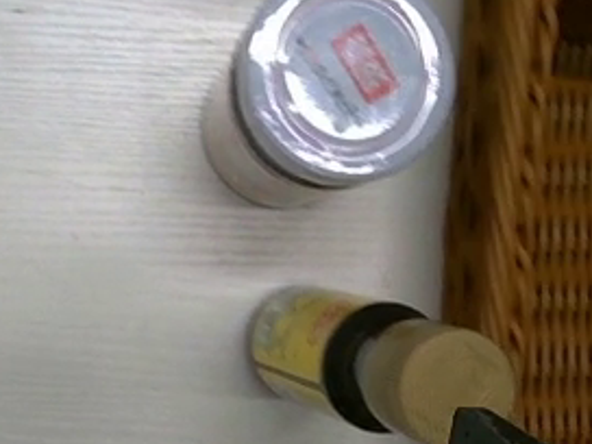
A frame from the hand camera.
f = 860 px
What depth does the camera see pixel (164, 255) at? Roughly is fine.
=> About 33 centimetres
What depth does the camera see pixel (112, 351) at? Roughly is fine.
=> About 32 centimetres
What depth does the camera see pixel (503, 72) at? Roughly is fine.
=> About 30 centimetres
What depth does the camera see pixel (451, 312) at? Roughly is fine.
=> About 34 centimetres
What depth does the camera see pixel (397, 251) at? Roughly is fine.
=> About 35 centimetres
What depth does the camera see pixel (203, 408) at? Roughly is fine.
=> About 33 centimetres
